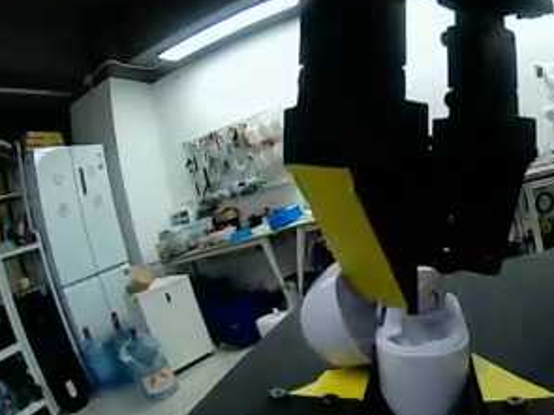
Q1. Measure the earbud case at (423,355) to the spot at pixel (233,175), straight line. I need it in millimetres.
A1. approximately 3622 mm

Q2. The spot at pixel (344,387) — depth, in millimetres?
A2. approximately 90 mm

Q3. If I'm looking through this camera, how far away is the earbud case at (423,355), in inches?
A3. approximately 3.2 in

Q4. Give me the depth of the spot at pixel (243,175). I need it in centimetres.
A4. approximately 361.3 cm

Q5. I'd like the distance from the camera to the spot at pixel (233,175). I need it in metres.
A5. approximately 3.663 m

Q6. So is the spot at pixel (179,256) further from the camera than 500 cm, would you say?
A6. nope

